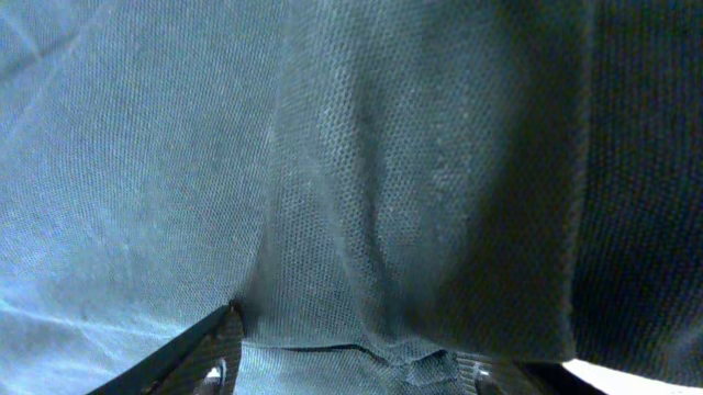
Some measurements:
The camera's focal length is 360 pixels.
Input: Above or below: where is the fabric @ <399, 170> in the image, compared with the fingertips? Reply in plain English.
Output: In the image, the fabric @ <399, 170> is above the fingertips.
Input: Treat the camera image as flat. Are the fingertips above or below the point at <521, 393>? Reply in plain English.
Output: In the camera image, the fingertips are above the point at <521, 393>.
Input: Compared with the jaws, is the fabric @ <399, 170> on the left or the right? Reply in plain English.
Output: Aligning the TCP with the fabric @ <399, 170> requires a shift to the right.
